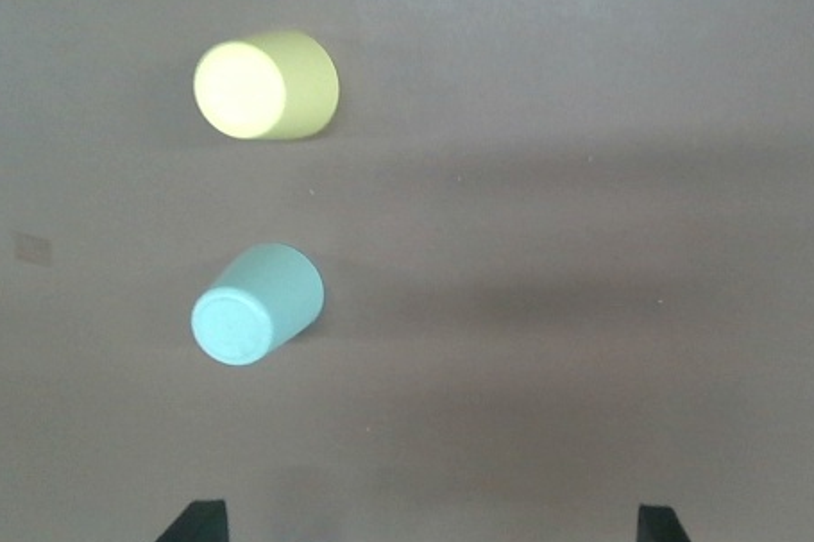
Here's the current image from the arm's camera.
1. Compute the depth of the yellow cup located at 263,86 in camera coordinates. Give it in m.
Its depth is about 0.413m.
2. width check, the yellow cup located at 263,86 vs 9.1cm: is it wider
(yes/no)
No
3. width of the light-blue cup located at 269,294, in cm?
roughly 6.8cm
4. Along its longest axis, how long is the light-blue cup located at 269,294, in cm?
around 9.8cm
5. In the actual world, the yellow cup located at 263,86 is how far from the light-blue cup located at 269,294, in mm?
Approximately 138mm.
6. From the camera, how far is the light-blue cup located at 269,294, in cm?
Approximately 46.8cm.
